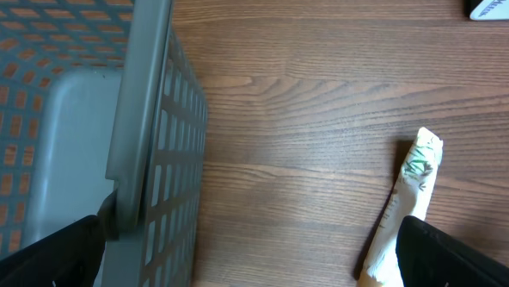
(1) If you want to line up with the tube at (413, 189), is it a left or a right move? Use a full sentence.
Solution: With the gripper as reference, the tube at (413, 189) sits to the right.
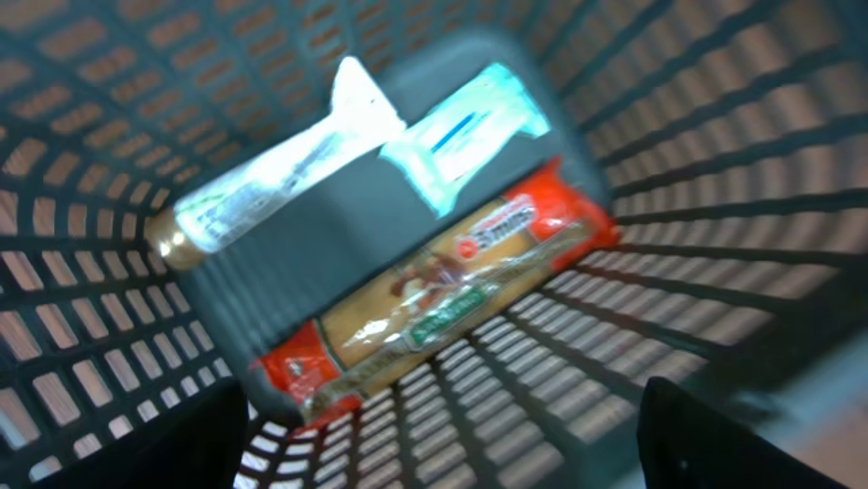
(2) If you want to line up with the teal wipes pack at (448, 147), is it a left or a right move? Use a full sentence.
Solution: With the gripper as reference, the teal wipes pack at (448, 147) sits to the right.
